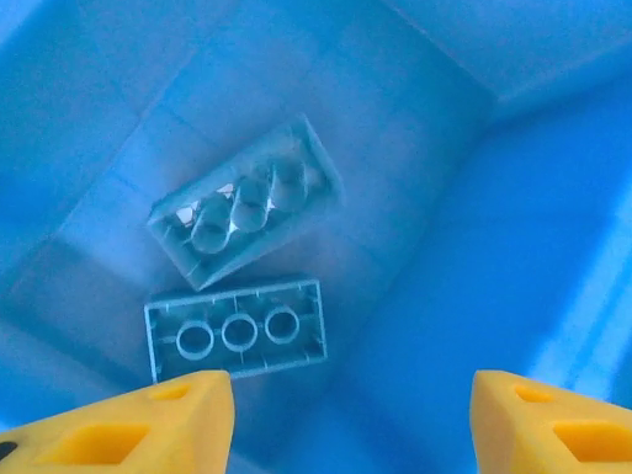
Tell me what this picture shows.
Two teal toy bricks lie in a blue container, with the yellow tips of a gripper at the bottom of the view.
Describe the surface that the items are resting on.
They are resting on the smooth bottom of a blue container.
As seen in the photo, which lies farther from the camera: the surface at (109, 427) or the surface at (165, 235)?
the surface at (165, 235)
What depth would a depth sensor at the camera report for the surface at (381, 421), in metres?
0.158 metres
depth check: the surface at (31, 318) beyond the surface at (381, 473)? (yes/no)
yes
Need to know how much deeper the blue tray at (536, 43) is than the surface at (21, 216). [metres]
0.034 metres
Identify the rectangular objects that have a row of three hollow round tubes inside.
They are toy building bricks with their undersides showing.
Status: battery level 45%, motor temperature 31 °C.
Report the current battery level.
The battery level is 45%.
